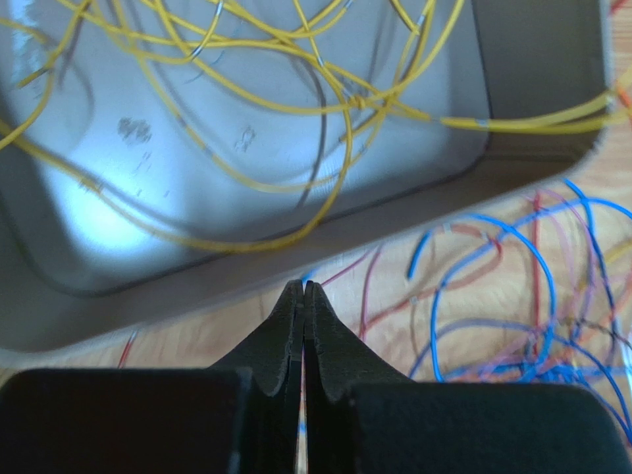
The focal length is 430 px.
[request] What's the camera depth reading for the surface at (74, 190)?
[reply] 5.8 inches
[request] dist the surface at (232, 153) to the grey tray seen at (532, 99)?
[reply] 4.4 inches
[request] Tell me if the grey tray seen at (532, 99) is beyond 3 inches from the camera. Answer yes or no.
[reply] Yes
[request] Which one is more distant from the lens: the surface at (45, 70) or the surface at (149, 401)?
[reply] The surface at (45, 70)
